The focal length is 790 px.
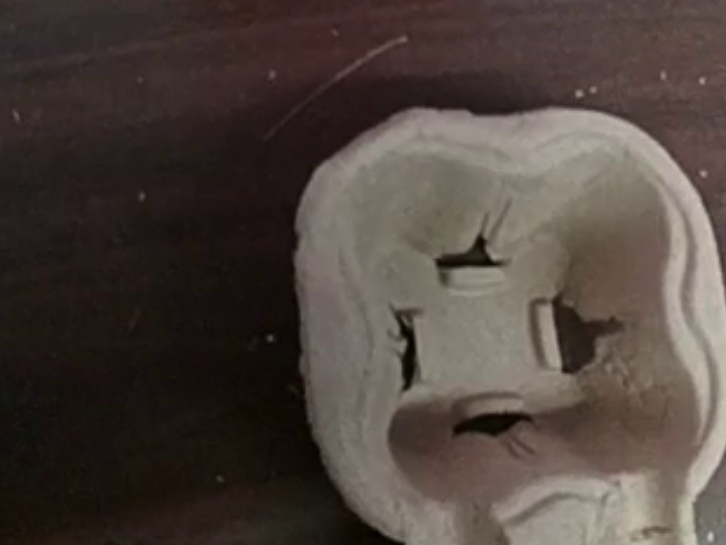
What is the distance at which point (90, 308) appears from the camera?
20.0cm

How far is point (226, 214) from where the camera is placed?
0.212 metres

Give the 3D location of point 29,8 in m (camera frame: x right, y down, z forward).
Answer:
(-0.101, -0.077, 0.214)

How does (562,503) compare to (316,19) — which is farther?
(316,19)

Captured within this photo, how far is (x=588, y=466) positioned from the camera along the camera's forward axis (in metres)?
0.183

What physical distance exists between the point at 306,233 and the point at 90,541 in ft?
0.326

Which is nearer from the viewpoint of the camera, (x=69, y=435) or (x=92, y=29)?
(x=69, y=435)

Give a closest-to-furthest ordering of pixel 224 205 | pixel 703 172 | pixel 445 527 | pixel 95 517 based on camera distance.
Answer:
pixel 445 527, pixel 95 517, pixel 224 205, pixel 703 172

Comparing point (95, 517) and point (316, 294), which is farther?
point (95, 517)

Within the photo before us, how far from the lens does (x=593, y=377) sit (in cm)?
21.0

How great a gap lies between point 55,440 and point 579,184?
0.494 ft

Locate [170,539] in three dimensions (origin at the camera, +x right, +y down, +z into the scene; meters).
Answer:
(-0.050, 0.069, 0.192)

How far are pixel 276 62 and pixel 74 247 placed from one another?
7.8 centimetres

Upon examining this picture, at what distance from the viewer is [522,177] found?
0.185 m

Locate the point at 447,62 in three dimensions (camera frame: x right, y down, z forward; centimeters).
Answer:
(2.5, -6.4, 23.2)

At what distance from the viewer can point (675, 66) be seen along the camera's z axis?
0.808 feet

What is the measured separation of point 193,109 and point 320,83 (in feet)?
0.123

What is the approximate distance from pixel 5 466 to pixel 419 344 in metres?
0.114

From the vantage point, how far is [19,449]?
0.624 ft

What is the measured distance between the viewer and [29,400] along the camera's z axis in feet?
0.633

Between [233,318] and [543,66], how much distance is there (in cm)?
12.2

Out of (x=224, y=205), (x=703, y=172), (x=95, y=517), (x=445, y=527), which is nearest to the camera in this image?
(x=445, y=527)

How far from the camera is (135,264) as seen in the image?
0.205m
